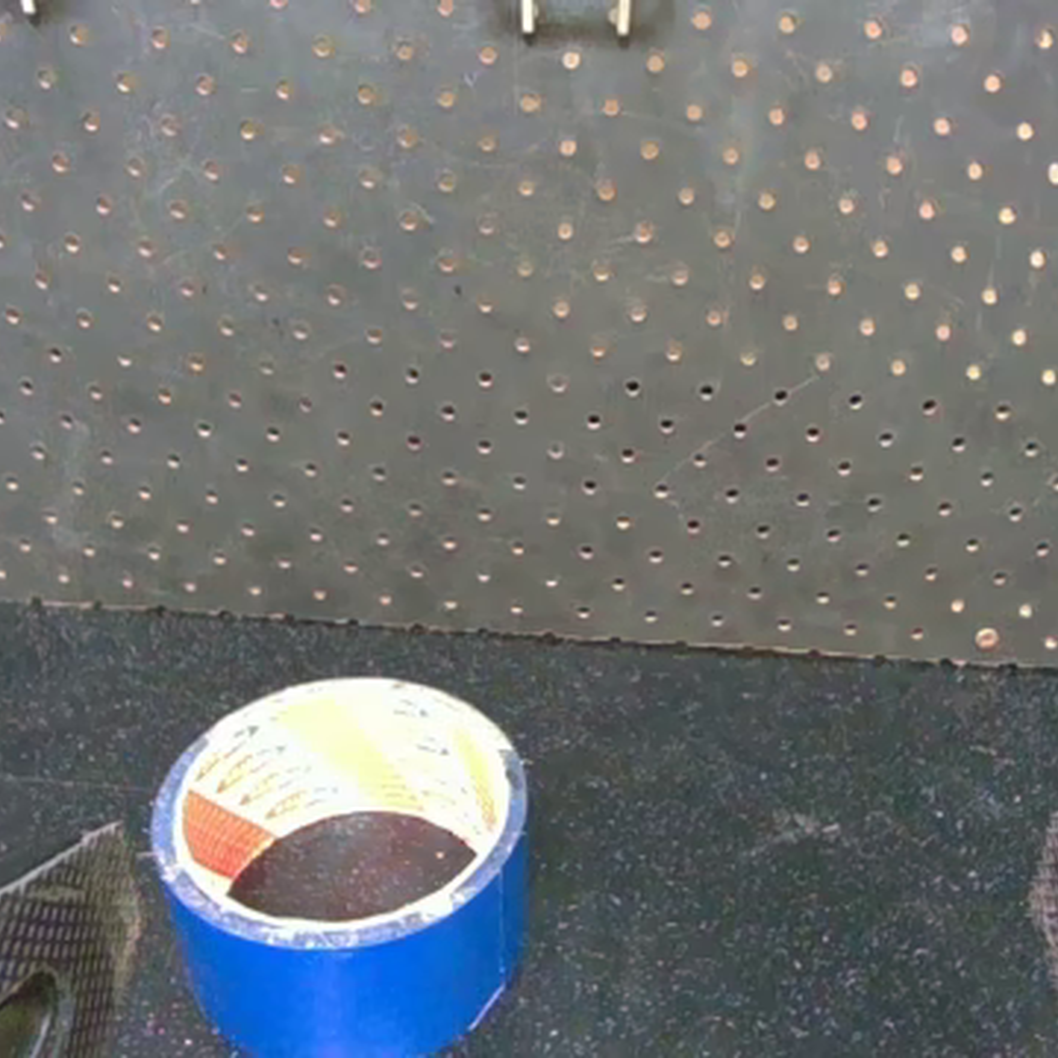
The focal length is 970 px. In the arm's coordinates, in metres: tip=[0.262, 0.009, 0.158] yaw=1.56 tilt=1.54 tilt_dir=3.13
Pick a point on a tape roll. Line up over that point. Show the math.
Tape roll: pixel (380, 983)
Spot straight below the gripper: below the picture
Gap right in the picture ≈ -0.043 m
Gap up in the picture ≈ 0.064 m
Picture right, in the arm's axes = (cos(yaw), sin(yaw)) = (cos(1.56), sin(1.56)) = (0.011, 1.000)
Picture up, in the arm's axes = (-sin(yaw), cos(yaw)) = (-1.000, 0.011)
Move = gap right × picture right + gap up × picture up = -0.043 × (0.011, 1.000) + 0.064 × (-1.000, 0.011) = (-0.064, -0.042) m
Target = tip + move = (0.262, 0.009) + (-0.064, -0.042) = (0.198, -0.033) m
Length of the move = √((-0.064)² + (-0.042)²) = 0.077 m
Lined up already (within 0.02 m)? 0.077 ≥ 0.02, so no
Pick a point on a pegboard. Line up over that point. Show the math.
Pegboard: pixel (950, 327)
Spot straight below the gripper: below the picture
Gap right in the picture ≈ 0.117 m
Gap up in the picture ≈ 0.245 m
Picture right, in the arm's axes = (cos(yaw), sin(yaw)) = (cos(1.56), sin(1.56)) = (0.011, 1.000)
Picture up, in the arm's axes = (-sin(yaw), cos(yaw)) = (-1.000, 0.011)
Move = gap right × picture right + gap up × picture up = 0.117 × (0.011, 1.000) + 0.245 × (-1.000, 0.011) = (-0.244, 0.120) m
Target = tip + move = (0.262, 0.009) + (-0.244, 0.120) = (0.018, 0.129) m
Length of the move = √((-0.244)² + 0.120²) = 0.272 m
Lined up already (within 0.02 m)? 0.272 ≥ 0.02, so no
